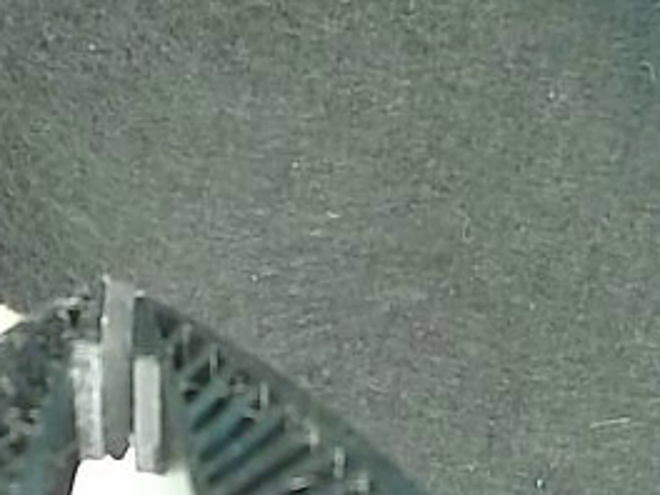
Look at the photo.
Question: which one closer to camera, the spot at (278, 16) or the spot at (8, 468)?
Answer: the spot at (8, 468)

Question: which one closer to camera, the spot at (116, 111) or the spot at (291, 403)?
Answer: the spot at (291, 403)

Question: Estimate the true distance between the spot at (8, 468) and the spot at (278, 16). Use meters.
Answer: 0.116 m

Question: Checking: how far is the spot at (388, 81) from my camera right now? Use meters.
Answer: 0.206 m

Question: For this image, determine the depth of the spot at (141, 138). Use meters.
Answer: 0.210 m

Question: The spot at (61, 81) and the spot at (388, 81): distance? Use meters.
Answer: 0.060 m

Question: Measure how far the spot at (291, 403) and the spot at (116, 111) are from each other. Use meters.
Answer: 0.108 m

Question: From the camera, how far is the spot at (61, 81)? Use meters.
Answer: 0.203 m

